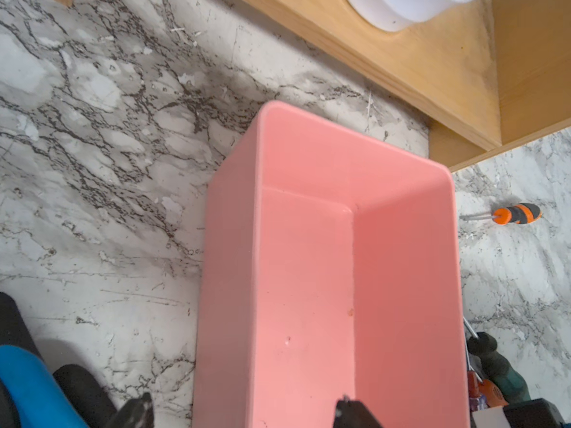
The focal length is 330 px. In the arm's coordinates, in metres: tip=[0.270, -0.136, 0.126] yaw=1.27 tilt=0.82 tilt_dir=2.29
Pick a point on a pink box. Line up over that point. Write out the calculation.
Pink box: pixel (330, 296)
Going straight down, the gripper lands at: (144, 356)
Error right in the picture ≈ 0.147 m
Error up in the picture ≈ 0.034 m
Picture right, in the arm's axes = (cos(yaw), sin(yaw)) = (cos(1.27), sin(1.27)) = (0.296, 0.955)
Picture up, in the arm's axes = (-sin(yaw), cos(yaw)) = (-0.955, 0.296)
Move = error right × picture right + error up × picture up = 0.147 × (0.296, 0.955) + 0.034 × (-0.955, 0.296) = (0.011, 0.150) m
New position = tip + move = (0.270, -0.136) + (0.011, 0.150) = (0.281, 0.014) m
Length of the move = √(0.011² + 0.150²) = 0.150 m
Lined up already (within 0.02 m)? 0.150 ≥ 0.02, so no
